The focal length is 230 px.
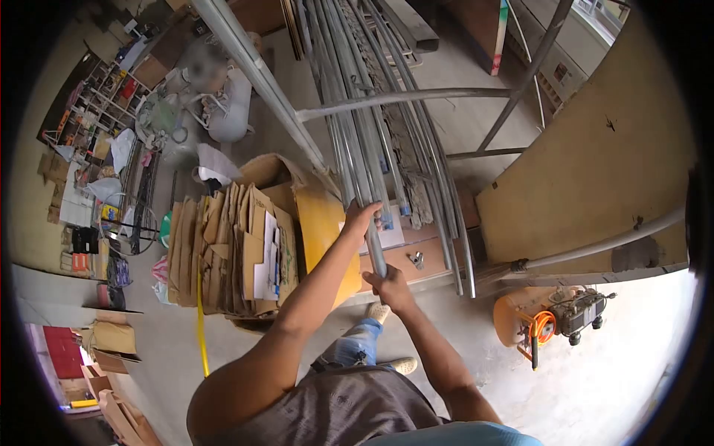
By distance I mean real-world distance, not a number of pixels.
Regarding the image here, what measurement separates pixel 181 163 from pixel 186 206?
49.75 inches

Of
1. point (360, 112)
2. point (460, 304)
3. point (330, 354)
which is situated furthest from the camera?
point (460, 304)

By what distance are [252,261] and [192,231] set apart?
29.0cm

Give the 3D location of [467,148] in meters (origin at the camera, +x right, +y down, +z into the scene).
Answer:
(0.847, -0.563, 1.534)

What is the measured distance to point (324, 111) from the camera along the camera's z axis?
1.540 ft

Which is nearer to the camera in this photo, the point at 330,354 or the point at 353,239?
the point at 353,239

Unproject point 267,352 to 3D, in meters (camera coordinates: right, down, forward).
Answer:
(-0.121, 0.179, 0.259)

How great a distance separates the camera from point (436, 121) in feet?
4.556

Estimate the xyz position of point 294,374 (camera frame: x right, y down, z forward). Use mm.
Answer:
(-88, 217, 262)

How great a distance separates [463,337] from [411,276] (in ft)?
2.028

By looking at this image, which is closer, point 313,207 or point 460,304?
point 313,207

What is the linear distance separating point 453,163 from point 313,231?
91.0 cm

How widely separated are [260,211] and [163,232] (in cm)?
122.5

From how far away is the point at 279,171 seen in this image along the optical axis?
0.919 metres

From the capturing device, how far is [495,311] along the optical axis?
1085 mm

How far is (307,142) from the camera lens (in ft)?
1.906

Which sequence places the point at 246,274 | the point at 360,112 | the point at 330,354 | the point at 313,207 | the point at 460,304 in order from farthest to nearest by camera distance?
the point at 460,304
the point at 313,207
the point at 360,112
the point at 330,354
the point at 246,274

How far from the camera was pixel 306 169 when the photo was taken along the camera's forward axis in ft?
2.997

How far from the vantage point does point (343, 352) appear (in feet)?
1.989

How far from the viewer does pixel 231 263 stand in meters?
0.527

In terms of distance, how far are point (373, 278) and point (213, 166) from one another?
0.584m

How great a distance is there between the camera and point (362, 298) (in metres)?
1.261
